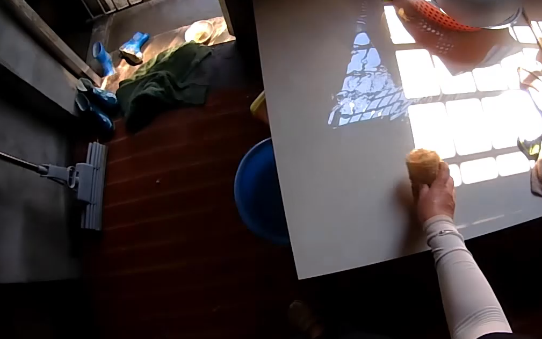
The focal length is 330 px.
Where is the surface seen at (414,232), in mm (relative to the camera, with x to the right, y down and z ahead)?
(274, 122, 587)

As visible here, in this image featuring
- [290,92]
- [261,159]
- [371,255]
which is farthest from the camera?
[261,159]

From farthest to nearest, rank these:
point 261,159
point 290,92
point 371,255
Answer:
1. point 261,159
2. point 290,92
3. point 371,255

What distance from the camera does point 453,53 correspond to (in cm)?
71.2

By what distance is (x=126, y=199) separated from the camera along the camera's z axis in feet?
4.590

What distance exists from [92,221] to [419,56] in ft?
4.597

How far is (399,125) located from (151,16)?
220.4cm

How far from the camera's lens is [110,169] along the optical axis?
144.8 centimetres

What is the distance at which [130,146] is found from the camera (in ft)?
4.911

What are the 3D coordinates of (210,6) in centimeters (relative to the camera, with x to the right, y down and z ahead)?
(-48.0, -116.4, 216.1)

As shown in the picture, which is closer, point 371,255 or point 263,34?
point 371,255

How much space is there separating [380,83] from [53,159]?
1488 millimetres

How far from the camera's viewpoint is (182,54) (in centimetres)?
153.8

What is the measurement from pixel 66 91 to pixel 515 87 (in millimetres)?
1770

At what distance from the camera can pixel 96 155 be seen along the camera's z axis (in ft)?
4.589

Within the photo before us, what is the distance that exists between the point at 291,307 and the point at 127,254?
75.7 cm

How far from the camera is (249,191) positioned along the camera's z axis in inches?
38.35

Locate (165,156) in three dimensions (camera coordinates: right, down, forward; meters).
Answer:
(-0.469, -0.062, 1.403)

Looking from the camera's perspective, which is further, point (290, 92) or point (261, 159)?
point (261, 159)

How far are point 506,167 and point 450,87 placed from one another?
0.764 feet

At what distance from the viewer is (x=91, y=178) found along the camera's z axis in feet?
4.446

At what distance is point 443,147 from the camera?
0.635 metres
